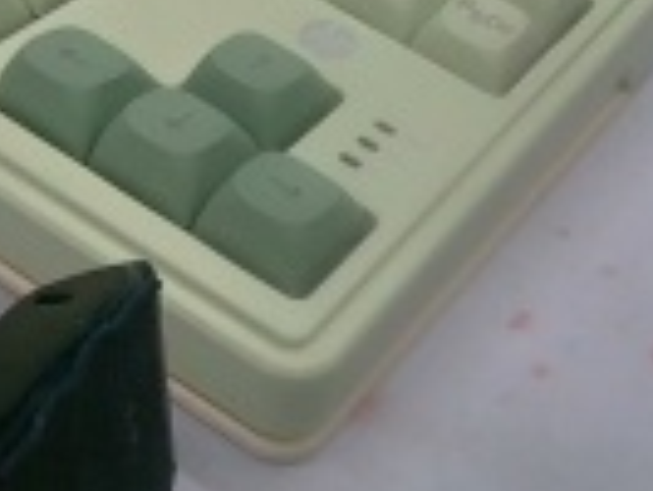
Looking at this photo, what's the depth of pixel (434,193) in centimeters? 16.4 cm
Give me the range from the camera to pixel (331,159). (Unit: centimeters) 16.6 cm
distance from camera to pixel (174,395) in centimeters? 15.6 cm
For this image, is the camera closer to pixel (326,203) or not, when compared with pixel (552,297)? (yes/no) Yes
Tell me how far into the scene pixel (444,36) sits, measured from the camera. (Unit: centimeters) 18.4 cm
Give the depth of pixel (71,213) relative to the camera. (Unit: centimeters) 15.4 cm
